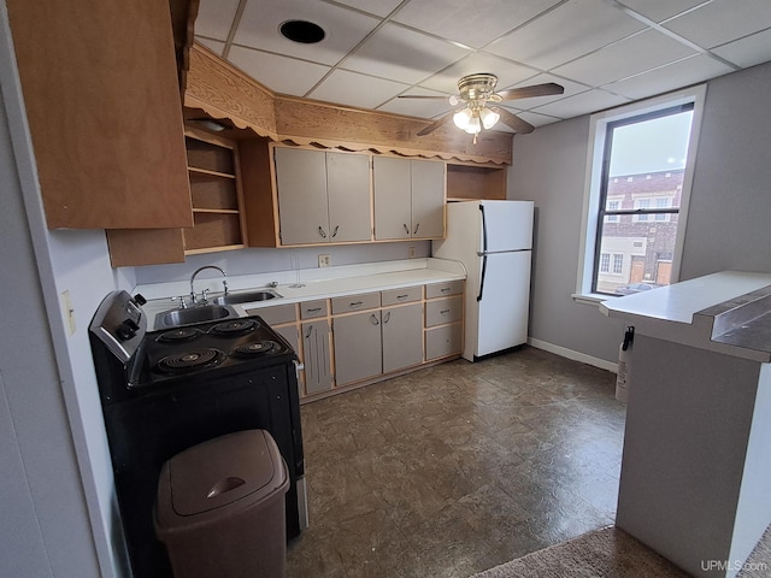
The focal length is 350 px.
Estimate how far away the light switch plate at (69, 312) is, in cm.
92.6
